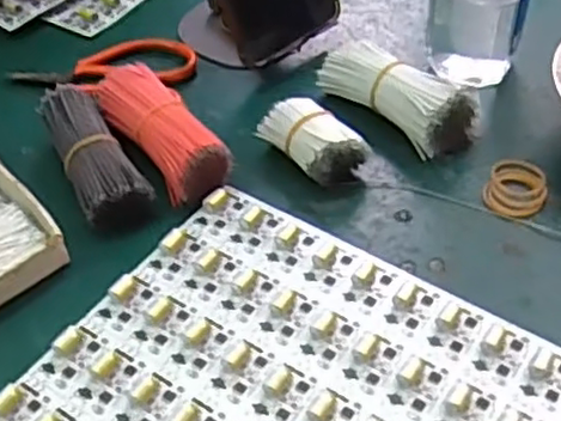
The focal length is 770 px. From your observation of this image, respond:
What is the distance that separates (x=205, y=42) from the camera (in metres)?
0.500

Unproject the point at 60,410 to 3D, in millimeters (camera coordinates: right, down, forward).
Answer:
(-91, 83, 326)

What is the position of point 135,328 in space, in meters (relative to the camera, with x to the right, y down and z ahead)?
(-0.065, 0.053, 0.353)

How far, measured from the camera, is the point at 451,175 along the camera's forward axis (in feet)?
1.354

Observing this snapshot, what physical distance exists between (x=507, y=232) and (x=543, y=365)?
0.078 m

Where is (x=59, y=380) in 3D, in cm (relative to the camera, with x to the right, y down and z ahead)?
(-9.5, 7.3, 33.6)

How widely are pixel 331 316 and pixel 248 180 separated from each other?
102 mm

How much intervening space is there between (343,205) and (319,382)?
0.344ft

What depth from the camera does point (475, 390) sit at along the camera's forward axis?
324mm

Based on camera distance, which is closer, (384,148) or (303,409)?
(303,409)

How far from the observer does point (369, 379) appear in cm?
32.9

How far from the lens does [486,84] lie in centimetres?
46.1

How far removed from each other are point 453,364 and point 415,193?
4.11 inches

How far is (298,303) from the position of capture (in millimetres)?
358

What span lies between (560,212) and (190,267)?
0.190m

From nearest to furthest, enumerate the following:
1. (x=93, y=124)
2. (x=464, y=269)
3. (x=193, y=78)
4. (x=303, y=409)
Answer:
(x=303, y=409) → (x=464, y=269) → (x=93, y=124) → (x=193, y=78)

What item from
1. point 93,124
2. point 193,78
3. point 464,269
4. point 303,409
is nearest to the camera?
point 303,409

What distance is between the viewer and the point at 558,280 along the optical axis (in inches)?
14.36

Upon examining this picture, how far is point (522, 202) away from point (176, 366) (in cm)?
19.2

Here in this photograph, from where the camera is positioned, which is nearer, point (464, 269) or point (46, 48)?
point (464, 269)

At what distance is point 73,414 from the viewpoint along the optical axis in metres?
0.325

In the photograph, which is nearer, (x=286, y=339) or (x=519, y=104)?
(x=286, y=339)

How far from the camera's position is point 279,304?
0.352 metres
